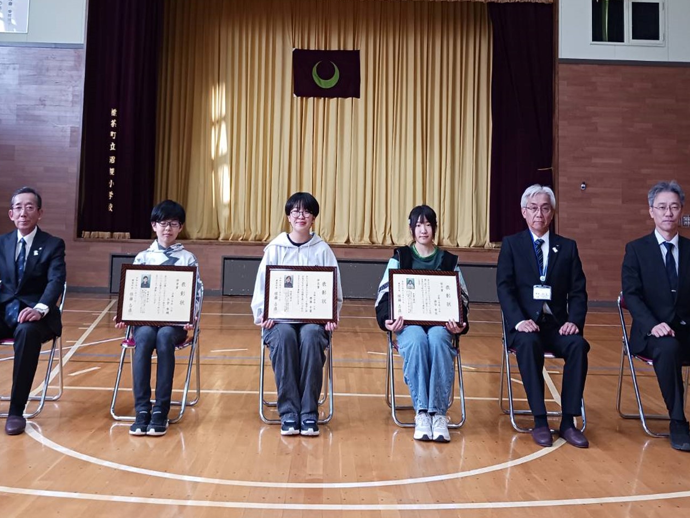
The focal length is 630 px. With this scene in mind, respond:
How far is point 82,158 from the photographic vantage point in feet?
31.9

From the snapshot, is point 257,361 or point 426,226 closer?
point 426,226

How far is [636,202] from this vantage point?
387 inches

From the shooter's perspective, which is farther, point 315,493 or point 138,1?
point 138,1

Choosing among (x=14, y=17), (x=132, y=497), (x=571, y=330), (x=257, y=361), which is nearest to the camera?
(x=132, y=497)

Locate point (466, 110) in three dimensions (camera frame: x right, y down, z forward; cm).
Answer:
(219, -268, 1127)

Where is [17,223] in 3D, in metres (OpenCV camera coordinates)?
(-1.79, -0.19, 3.40)

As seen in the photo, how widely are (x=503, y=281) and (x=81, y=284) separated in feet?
25.9

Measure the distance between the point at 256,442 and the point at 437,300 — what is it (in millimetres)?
1201

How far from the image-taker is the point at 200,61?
1113cm

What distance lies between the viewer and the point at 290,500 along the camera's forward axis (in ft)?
7.78

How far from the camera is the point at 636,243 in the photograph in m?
3.58

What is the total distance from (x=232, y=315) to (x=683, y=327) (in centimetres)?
538

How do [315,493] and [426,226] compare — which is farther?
[426,226]

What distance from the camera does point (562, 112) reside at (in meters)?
9.85

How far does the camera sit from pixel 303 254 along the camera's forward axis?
142 inches

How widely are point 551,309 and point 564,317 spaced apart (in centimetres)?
9

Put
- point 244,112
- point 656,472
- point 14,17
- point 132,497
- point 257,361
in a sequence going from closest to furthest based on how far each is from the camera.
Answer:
point 132,497 < point 656,472 < point 257,361 < point 14,17 < point 244,112

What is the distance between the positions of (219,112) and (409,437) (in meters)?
9.05

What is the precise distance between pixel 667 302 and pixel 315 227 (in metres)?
8.22

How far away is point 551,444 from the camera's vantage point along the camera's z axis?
3.13m

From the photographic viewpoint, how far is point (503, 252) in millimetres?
3605

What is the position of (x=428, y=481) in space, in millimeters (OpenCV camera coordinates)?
(343, 916, 2614)
